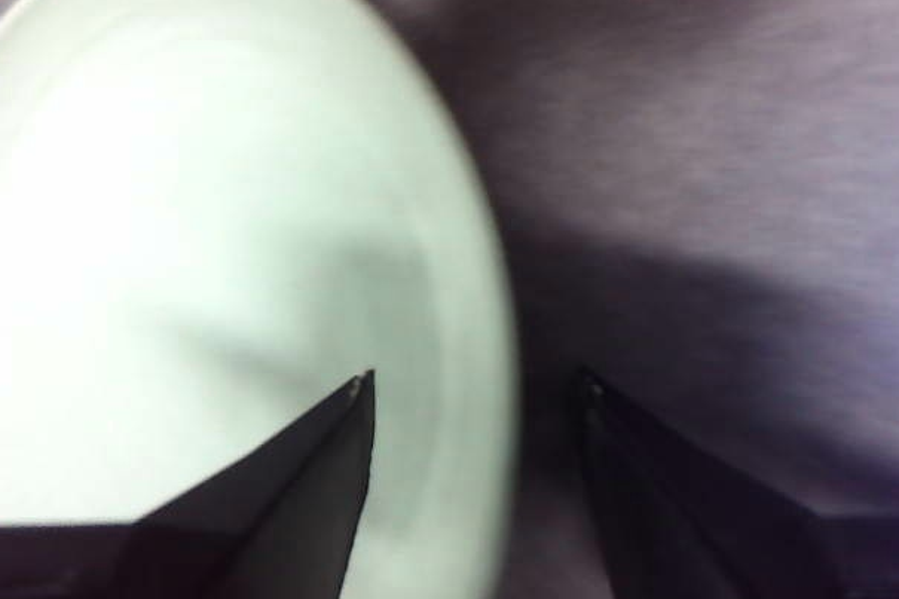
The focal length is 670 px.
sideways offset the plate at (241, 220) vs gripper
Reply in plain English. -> To line the gripper up with the plate, it needs to move 5.7 centimetres to the left.
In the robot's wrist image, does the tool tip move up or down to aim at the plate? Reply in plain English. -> In image space, the end effector points at the plate after moving up.
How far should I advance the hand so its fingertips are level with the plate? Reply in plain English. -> The axial distance from the jaws to the plate is 4.4 centimetres.
